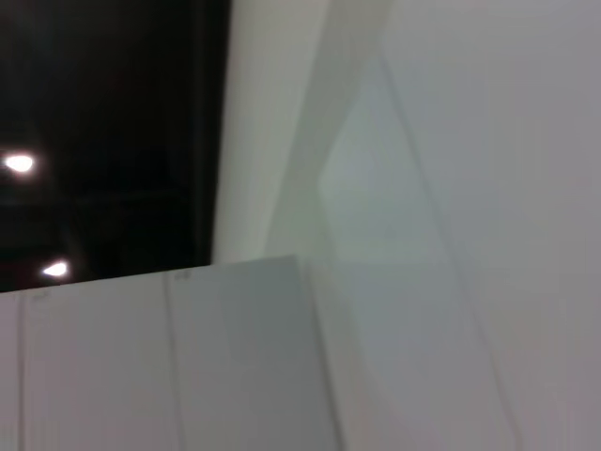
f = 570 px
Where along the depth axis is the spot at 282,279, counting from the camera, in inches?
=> approx. 50.4 in
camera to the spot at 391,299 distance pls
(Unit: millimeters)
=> approx. 821 mm
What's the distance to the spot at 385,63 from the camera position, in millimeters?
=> approx. 755 mm
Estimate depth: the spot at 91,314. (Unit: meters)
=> approx. 1.212 m
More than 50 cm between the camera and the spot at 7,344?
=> yes
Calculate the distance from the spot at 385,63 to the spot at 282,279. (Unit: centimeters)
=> approx. 64.2 cm
